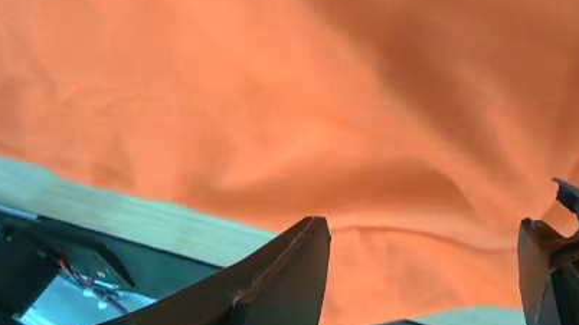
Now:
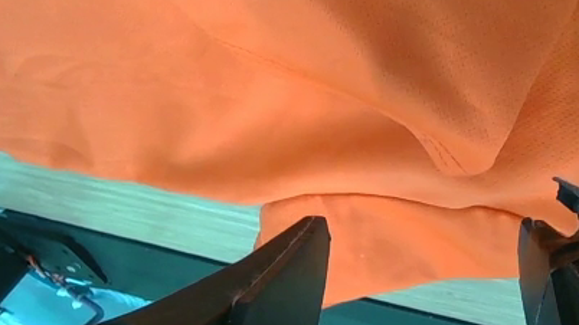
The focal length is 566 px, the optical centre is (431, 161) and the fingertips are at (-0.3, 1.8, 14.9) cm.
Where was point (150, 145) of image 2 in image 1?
[191, 172]
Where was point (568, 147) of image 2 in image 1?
out of view
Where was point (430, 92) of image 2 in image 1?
[475, 151]
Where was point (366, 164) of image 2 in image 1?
[406, 206]
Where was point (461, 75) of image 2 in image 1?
[507, 139]
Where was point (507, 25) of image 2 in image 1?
[556, 101]
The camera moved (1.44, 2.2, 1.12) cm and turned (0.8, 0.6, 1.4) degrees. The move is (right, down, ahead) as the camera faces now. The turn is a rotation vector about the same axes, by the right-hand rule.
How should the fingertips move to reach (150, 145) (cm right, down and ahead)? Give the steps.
In image 1: (191, 172)
Lens distortion: small
Without the rotation = (191, 172) rotated by (-0.8, -0.6, -1.4) degrees = (184, 186)
Shift in y = 186 − 145 = 41 px
Pixels from centre = 186 − 161 = 25 px
Depth = (focal length × move down − pixels from centre × move ahead) / shift = (566 × 2.2 − 25 × 1.12) / 41 = (1245.2 − 28) / 41 = 1217.2 / 41 = 29.7 cm
Right of the camera = (x − centre x) × depth / focal length = (150 − 431) × 29.7 / 566 = -14.7 cm
Down from the camera = (y − centre y) × depth / focal length = (145 − 161) × 29.7 / 566 = -0.8 cm
From the fingertips = (right, down, depth) − fingertips = (-14.7, -0.8, 29.7) − (-0.3, 1.8, 14.9) = (-14.4, -2.6, 14.8) cm
Would closing now pinch that exact spot? no
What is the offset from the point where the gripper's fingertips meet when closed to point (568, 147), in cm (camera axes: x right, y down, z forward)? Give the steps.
In image 1: out of view, so can't triangulate
Depth ≈ 18.4 cm
Right of the camera = (x − centre x) × depth / focal length = (568 − 431) × 18.4 / 566 = 4.5 cm
Down from the camera = (y − centre y) × depth / focal length = (147 − 161) × 18.4 / 566 = -0.5 cm
From the fingertips = (right, down, depth) − fingertips = (4.5, -0.5, 18.4) − (-0.3, 1.8, 14.9) = (4.8, -2.3, 3.5) cm
Would closing now pinch that exact spot? no
